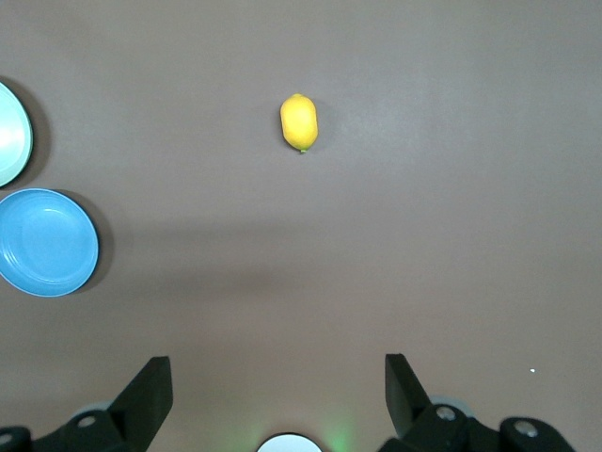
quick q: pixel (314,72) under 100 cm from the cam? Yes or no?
Yes.
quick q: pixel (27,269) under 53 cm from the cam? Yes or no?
No.
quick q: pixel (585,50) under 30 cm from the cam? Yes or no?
No.
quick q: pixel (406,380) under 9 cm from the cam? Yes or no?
No.
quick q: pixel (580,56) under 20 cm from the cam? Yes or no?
No.
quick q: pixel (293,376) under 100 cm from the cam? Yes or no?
Yes.
